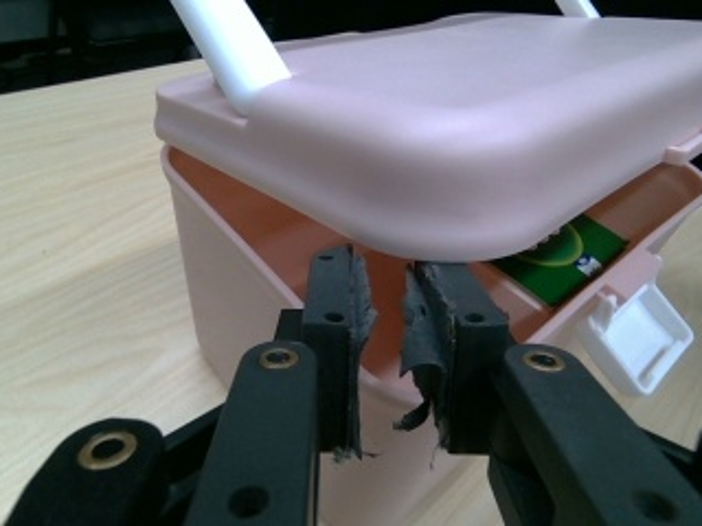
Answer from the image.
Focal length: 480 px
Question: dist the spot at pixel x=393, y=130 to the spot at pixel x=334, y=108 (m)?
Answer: 0.019 m

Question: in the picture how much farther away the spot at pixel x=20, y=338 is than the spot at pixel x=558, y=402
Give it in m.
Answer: 0.196 m

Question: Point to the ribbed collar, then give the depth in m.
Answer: no ribbed collar in view

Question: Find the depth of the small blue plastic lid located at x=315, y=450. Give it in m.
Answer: small blue plastic lid not visible

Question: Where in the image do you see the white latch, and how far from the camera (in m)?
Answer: x=639, y=338, 0.179 m

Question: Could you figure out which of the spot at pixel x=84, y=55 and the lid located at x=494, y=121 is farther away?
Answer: the spot at pixel x=84, y=55

